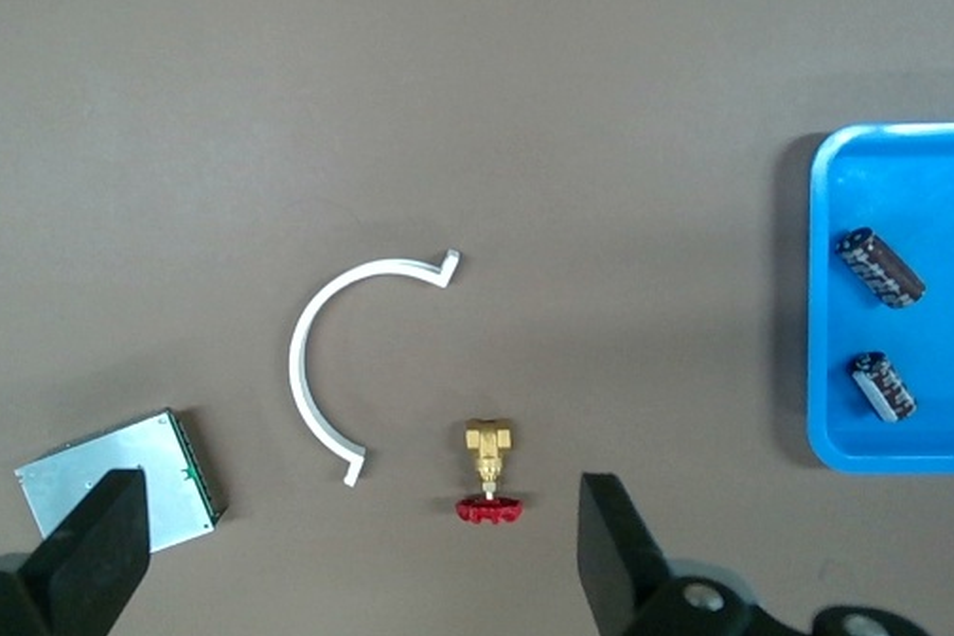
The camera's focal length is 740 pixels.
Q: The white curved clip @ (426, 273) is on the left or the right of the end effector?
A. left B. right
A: B. right
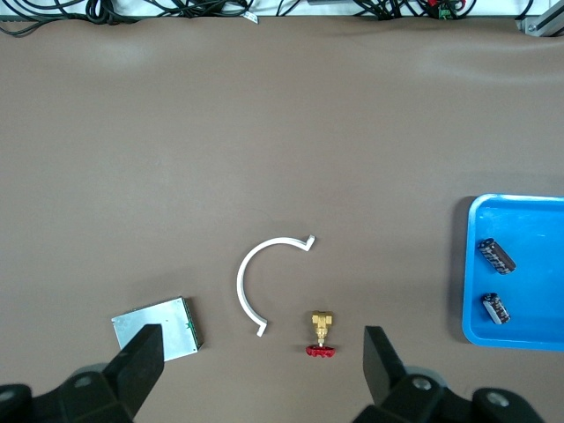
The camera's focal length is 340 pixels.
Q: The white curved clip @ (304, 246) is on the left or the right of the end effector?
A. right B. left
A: A. right
